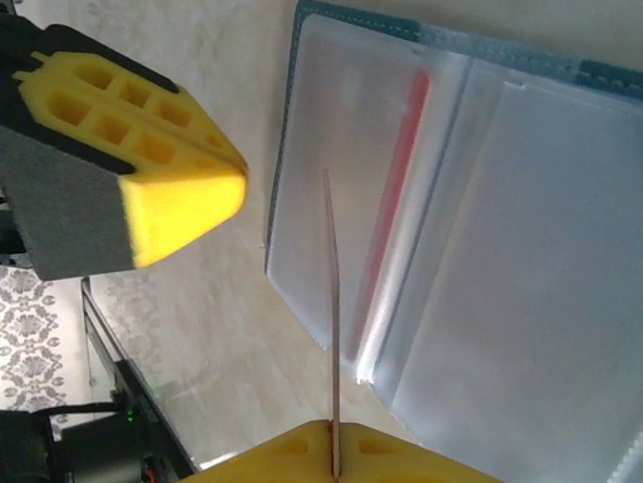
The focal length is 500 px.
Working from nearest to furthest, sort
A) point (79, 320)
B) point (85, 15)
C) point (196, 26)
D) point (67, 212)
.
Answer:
point (67, 212), point (196, 26), point (85, 15), point (79, 320)

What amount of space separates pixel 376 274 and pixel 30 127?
0.098 metres

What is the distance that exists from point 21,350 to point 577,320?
0.710 metres

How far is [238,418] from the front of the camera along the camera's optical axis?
25.7 centimetres

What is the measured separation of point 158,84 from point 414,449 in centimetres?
13.2

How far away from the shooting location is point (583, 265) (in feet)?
0.318

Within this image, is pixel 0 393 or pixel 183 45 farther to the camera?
pixel 0 393

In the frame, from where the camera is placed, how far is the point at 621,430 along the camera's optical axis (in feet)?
0.307

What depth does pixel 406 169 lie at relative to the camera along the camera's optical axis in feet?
0.441

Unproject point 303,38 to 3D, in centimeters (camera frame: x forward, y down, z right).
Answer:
(17.1, -6.9, -0.6)

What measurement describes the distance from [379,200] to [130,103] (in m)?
0.081

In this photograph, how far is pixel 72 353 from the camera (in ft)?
2.210

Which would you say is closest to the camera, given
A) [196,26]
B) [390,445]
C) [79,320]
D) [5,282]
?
[390,445]

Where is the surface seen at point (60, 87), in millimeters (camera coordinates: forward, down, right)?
(134, -41, -70)

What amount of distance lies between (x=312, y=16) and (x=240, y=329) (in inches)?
5.72

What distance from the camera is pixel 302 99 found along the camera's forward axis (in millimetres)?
175

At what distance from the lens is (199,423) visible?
1.024 ft

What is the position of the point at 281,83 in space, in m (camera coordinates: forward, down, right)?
(0.186, -0.059, -0.015)

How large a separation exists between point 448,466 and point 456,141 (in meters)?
0.077

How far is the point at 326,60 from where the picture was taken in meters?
0.162

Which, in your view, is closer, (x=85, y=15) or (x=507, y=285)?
(x=507, y=285)

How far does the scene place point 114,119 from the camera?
5.40 inches
